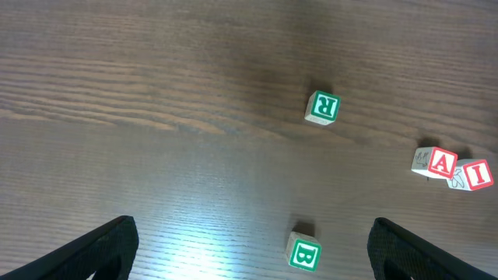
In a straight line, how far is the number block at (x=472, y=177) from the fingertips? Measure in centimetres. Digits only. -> 31.5
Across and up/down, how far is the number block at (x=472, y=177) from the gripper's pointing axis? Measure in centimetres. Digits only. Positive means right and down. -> (25.2, 9.1)
